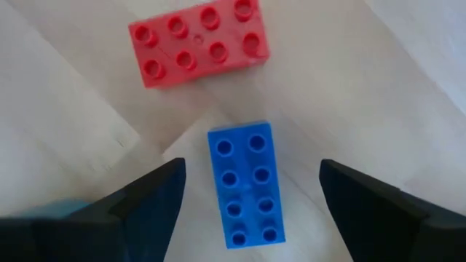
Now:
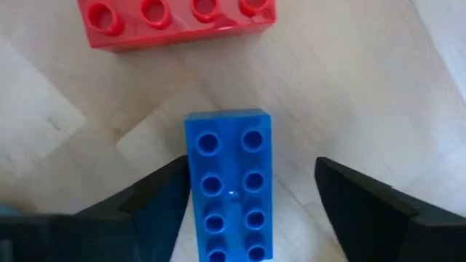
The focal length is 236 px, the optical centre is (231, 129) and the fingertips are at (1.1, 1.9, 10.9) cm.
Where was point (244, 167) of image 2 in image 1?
[253, 164]
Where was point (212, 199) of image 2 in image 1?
[231, 190]
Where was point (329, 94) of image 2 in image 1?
[325, 107]
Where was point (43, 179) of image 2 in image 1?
[112, 181]
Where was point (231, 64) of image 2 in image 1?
[242, 89]
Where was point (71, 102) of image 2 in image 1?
[131, 125]
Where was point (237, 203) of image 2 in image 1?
[250, 193]
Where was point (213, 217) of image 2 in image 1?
[232, 204]
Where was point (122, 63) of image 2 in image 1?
[166, 95]
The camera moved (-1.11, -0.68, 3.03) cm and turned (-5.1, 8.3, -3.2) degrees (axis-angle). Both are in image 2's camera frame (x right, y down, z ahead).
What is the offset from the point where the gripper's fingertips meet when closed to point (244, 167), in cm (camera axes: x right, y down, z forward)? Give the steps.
Same point in image 1: (253, 164)
Lens distortion: small
Without the rotation = (253, 164) rotated by (5.1, -8.3, 3.2) degrees = (217, 143)
Disparity in x = 217 - 244 = -27 px
Pixels from centre = 217 - 231 = -14 px
Depth = (focal length * move right - pixels from centre * move ahead) / disparity = (236 * (-1.11) - (-14) * 3.03) / (-27) = (-261.96 - (-42.42)) / (-27) = -219.54 / (-27) = 8.1 cm
Right of the camera = (x - centre x) * depth / focal length = (244 - 231) * 8.1 / 236 = 0.4 cm
Down from the camera = (y - centre y) * depth / focal length = (167 - 129) * 8.1 / 236 = 1.3 cm
Offset = (right, down, depth) - fingertips = (0.4, 1.3, 8.1) - (1.1, 1.9, 10.9) = (-0.7, -0.6, -2.8) cm
Would the fingertips close on that exact spot? maybe
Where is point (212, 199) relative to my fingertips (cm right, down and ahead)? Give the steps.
Same point in image 1: (231, 190)
Lens distortion: small
Without the rotation = (231, 190) rotated by (5.1, -8.3, 3.2) degrees = (194, 168)
Disparity in y = 168 - 199 = -31 px
Pixels from centre = 168 - 129 = 39 px
Depth = (focal length * move down - pixels from centre * move ahead) / disparity = (236 * (-0.68) - 39 * 3.03) / (-31) = (-160.48 - 118.17) / (-31) = -278.65 / (-31) = 9.0 cm
Right of the camera = (x - centre x) * depth / focal length = (212 - 231) * 9.0 / 236 = -0.7 cm
Down from the camera = (y - centre y) * depth / focal length = (199 - 129) * 9.0 / 236 = 2.7 cm
Offset = (right, down, depth) - fingertips = (-0.7, 2.7, 9.0) - (1.1, 1.9, 10.9) = (-1.8, 0.8, -1.9) cm
Would the fingertips close on that exact spot? yes
